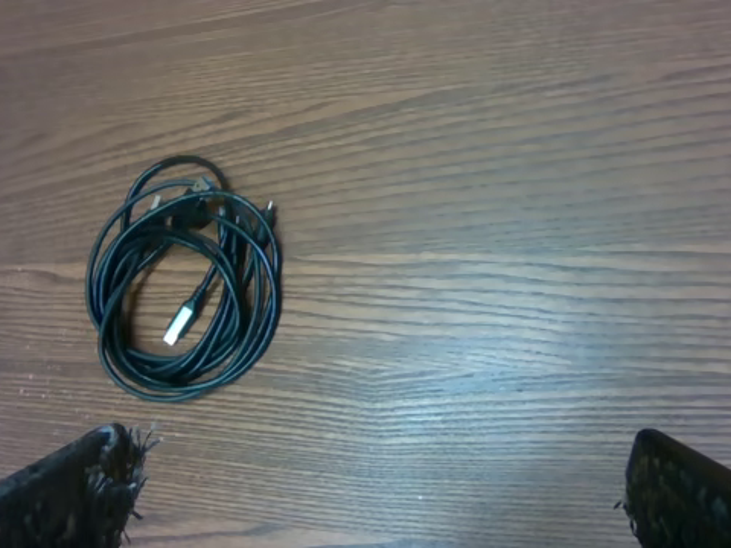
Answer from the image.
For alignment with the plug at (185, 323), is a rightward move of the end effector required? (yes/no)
no
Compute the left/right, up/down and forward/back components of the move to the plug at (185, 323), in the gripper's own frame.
13.8 cm to the left, 9.7 cm down, 21.2 cm forward
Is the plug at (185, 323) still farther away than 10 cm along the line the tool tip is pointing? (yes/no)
yes
